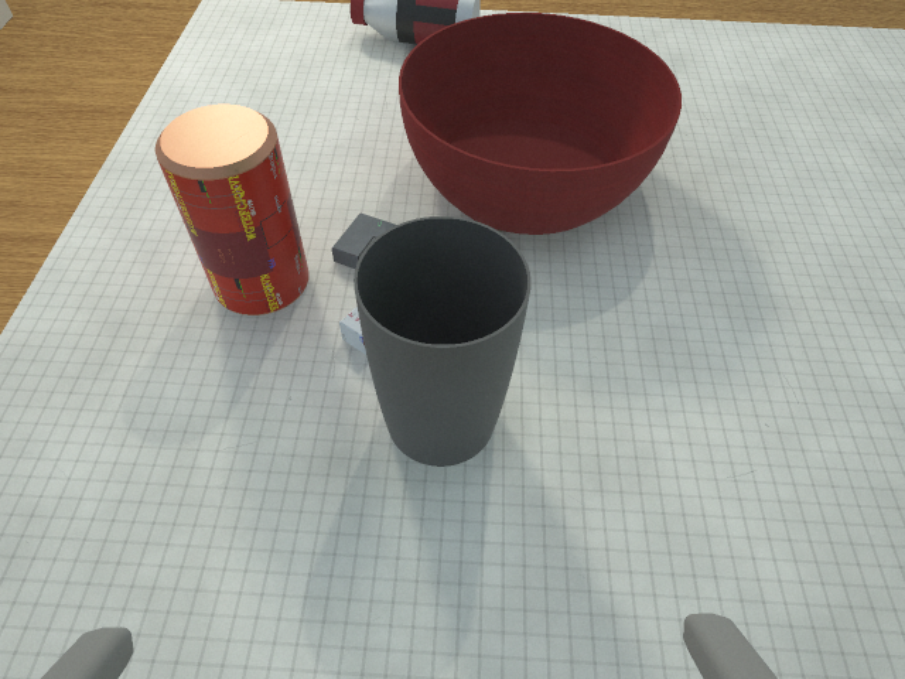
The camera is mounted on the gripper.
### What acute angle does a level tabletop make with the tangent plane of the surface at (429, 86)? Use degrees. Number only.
75

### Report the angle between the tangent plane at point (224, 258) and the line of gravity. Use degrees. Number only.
0

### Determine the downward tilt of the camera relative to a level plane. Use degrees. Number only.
53

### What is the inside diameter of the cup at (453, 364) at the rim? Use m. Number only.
0.077

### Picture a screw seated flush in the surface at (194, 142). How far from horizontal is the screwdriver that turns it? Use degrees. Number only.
90

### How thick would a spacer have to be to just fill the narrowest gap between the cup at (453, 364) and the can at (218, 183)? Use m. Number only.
0.093

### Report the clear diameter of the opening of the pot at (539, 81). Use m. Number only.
0.199

